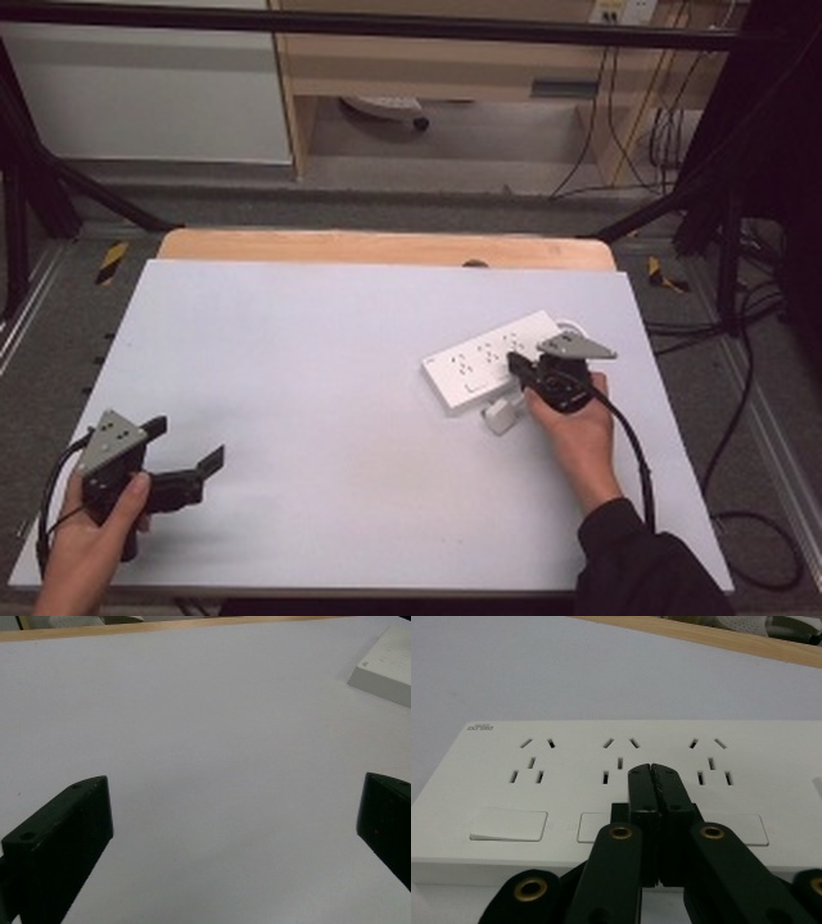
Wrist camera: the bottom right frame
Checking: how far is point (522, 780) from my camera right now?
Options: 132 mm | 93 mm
132 mm
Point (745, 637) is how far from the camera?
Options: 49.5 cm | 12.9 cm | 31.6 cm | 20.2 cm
31.6 cm
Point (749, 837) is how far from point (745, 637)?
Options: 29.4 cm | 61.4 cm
29.4 cm
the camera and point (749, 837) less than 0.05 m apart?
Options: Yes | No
No
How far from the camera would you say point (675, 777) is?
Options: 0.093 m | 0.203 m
0.093 m
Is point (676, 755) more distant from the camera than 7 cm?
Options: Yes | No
Yes
